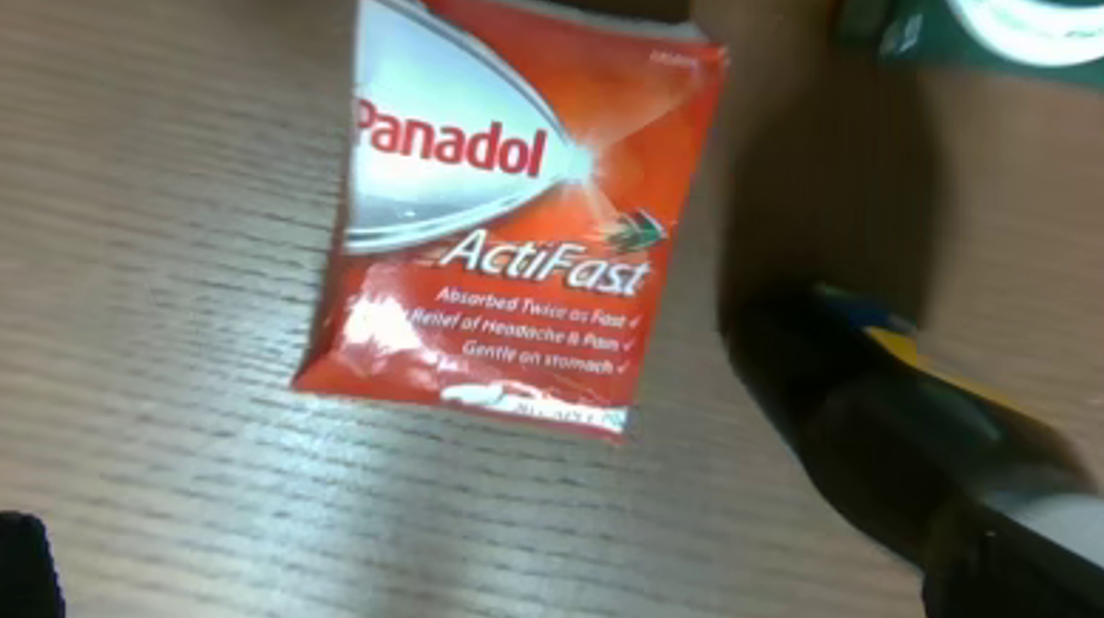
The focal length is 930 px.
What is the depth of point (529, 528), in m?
0.236
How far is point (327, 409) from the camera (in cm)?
22.5
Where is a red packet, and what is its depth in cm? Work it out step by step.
Pixel: (534, 103)
Endpoints: (479, 410), (547, 5)
Span in pixels = √((547 - 479)² + (410 - 5)²) = 411 px
Real span ≈ 8.1 cm
Depth = focal length · real span / span in pixels = 930 · 8.1 / 411 = 18.3 cm
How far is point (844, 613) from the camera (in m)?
0.248
